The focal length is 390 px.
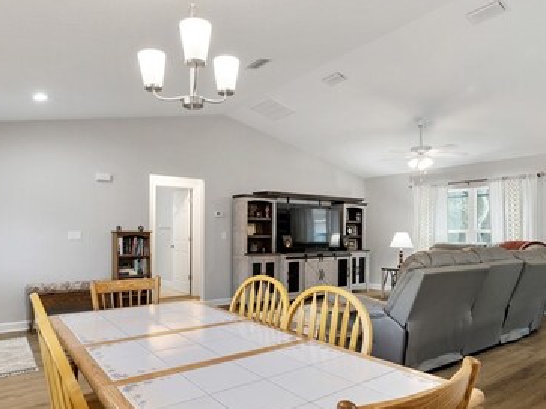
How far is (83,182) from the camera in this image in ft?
16.5

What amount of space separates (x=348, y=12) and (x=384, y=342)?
2.64 m

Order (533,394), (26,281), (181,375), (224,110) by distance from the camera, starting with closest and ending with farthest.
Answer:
(181,375)
(533,394)
(26,281)
(224,110)

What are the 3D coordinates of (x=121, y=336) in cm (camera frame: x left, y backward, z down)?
(71, -172, 61)

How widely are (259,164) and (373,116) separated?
215cm

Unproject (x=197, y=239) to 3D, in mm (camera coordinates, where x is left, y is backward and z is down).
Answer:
(1214, -6113, 580)

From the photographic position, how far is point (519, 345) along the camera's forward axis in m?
4.16

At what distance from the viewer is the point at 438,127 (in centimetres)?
568

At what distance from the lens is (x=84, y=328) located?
1.84 m

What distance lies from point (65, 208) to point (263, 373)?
4476 millimetres

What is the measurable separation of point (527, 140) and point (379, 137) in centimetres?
198

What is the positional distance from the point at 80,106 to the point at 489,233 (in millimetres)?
6389

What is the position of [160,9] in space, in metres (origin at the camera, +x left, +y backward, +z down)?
(0.77, -2.67, -1.29)

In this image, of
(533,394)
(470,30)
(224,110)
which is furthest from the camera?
(224,110)

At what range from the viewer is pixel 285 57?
159 inches

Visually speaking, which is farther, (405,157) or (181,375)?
(405,157)

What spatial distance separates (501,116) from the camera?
17.0ft

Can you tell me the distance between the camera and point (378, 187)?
8391 mm

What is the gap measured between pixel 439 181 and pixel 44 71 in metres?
6.41

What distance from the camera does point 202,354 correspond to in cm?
150

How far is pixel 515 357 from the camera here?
377cm

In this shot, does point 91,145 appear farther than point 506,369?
Yes

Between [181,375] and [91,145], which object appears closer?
[181,375]
